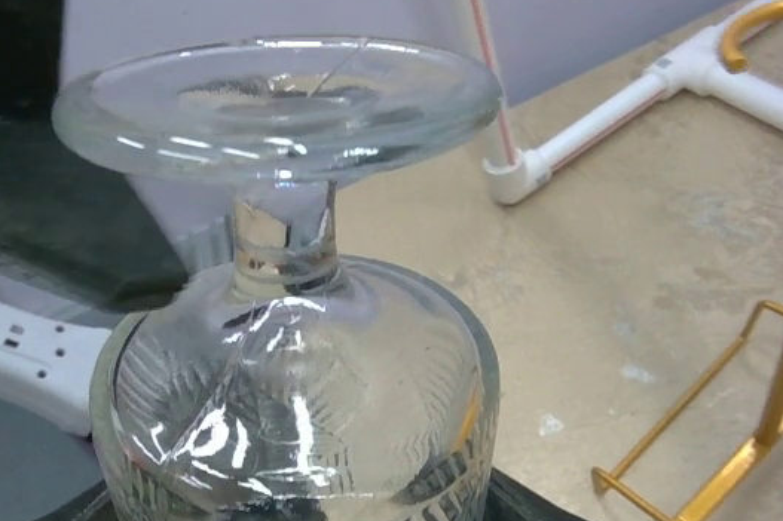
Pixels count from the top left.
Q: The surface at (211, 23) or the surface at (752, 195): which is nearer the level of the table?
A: The surface at (752, 195).
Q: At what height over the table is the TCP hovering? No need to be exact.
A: ~31 cm.
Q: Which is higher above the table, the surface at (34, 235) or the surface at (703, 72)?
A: The surface at (34, 235).
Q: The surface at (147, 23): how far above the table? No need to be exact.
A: ~23 cm.
